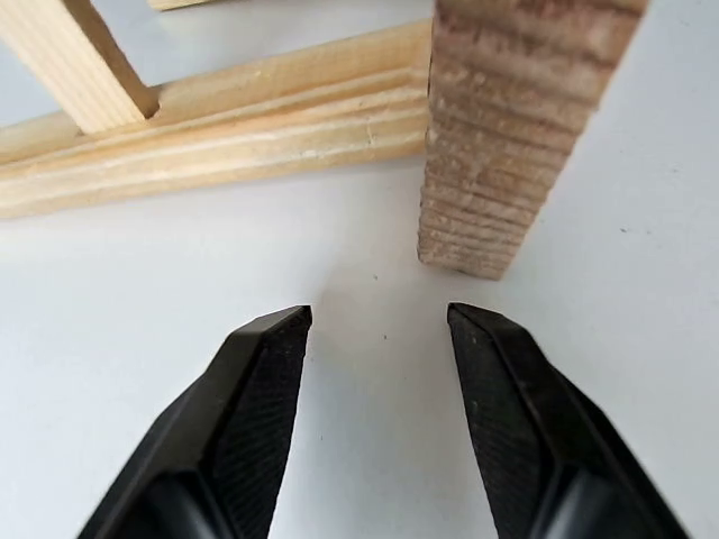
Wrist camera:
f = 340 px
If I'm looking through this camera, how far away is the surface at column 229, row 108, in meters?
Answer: 0.117 m
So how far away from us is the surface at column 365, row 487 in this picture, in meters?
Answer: 0.084 m
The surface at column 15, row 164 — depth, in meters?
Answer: 0.129 m
